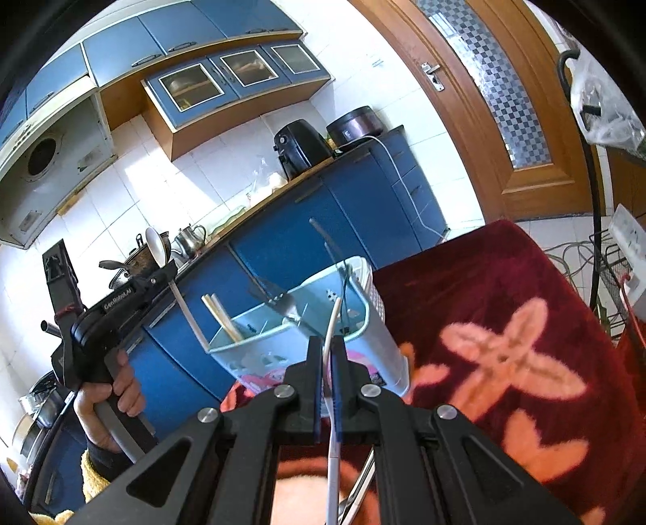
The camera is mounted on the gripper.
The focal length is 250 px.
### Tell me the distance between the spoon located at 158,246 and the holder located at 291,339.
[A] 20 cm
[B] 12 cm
A

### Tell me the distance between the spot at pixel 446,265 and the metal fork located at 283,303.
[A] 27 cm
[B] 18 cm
A

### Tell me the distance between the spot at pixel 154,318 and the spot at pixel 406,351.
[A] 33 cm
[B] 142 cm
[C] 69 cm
C

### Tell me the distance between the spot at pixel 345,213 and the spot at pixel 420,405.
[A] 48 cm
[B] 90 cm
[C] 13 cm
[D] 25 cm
B

